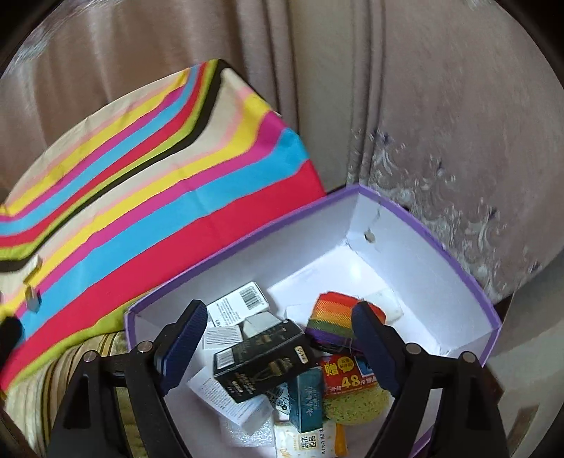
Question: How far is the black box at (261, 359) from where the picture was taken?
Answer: Approx. 153 mm.

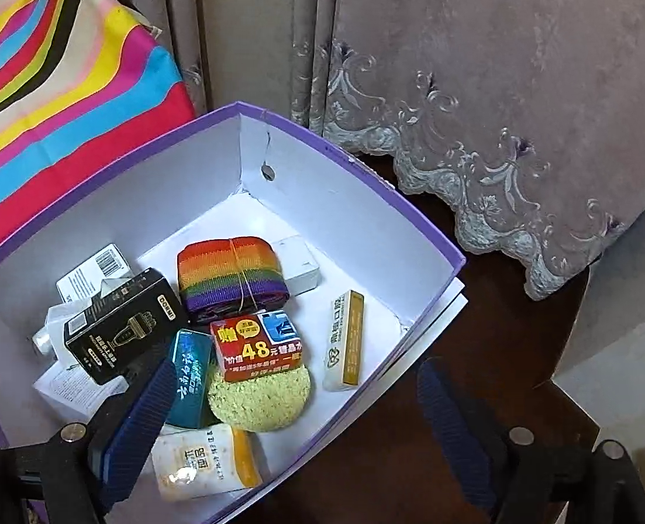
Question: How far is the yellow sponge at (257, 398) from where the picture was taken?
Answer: Approx. 228 mm.

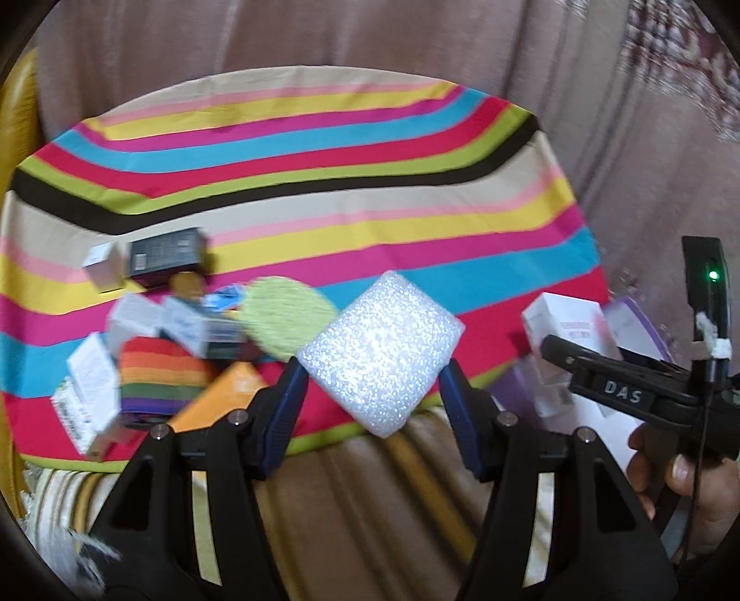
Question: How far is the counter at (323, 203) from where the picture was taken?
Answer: Approx. 348 mm.

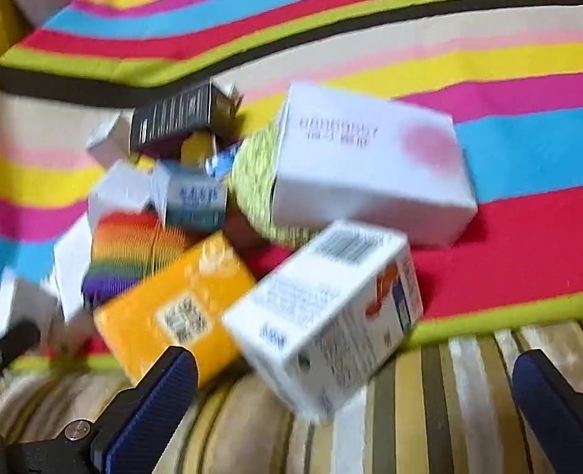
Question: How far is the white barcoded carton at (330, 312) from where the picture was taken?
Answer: Approx. 117 mm.

